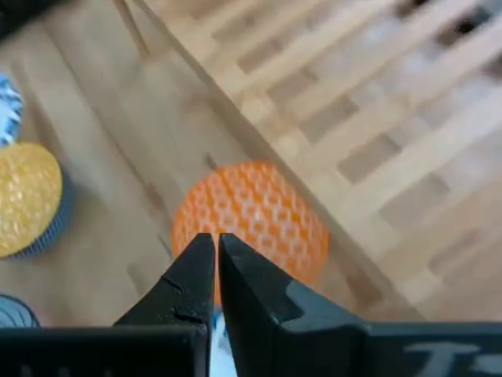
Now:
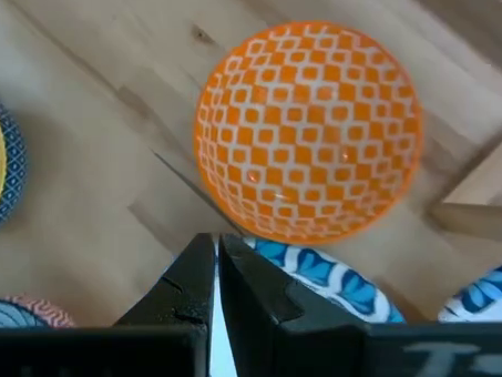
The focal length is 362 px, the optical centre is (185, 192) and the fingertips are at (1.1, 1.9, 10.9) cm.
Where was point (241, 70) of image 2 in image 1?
[222, 186]
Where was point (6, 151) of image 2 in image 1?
[59, 204]
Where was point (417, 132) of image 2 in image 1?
[322, 245]
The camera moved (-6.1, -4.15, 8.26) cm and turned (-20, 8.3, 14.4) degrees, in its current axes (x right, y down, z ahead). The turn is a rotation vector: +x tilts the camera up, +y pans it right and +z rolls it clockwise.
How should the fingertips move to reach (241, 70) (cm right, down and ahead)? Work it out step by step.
Same point in image 1: (222, 186)
Lens distortion: small
Without the rotation = (222, 186) rotated by (20, -8.3, -14.4) degrees = (151, 52)
Parallax in x = 151 − 241 = -90 px
Pixels from centre = 151 − 185 = -34 px
Depth = (focal length × move right − pixels from centre × move ahead) ÷ parallax = (362 × (-6.1) − (-34) × 8.26) ÷ (-90) = (-2208.2 − (-280.84)) ÷ (-90) = -1927.36 ÷ (-90) = 21.4 cm
Right of the camera = (x − centre x) × depth ÷ focal length = (241 − 185) × 21.4 ÷ 362 = 3.3 cm
Down from the camera = (y − centre y) × depth ÷ focal length = (70 − 192) × 21.4 ÷ 362 = -7.2 cm
Offset = (right, down, depth) − fingertips = (3.3, -7.2, 21.4) − (1.1, 1.9, 10.9) = (2.2, -9.1, 10.5) cm
Would closing now pinch that exact spot? no
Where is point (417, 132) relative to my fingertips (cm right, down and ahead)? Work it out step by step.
Same point in image 1: (322, 245)
Lens distortion: small
Without the rotation = (322, 245) rotated by (20, -8.3, -14.4) degrees = (260, 90)
Parallax in x = 260 − 417 = -157 px
Pixels from centre = 260 − 185 = 75 px
Depth = (focal length × move right − pixels from centre × move ahead) ÷ parallax = (362 × (-6.1) − 75 × 8.26) ÷ (-157) = (-2208.2 − 619.5) ÷ (-157) = -2827.7 ÷ (-157) = 18.0 cm
Right of the camera ≈ 11.7 cm
Down from the camera ≈ -3.0 cm
Offset = (right, down, depth) − fingertips = (11.7, -3.0, 18.0) − (1.1, 1.9, 10.9) = (10.6, -4.9, 7.1) cm
Would closing now pinch that exact spot? no
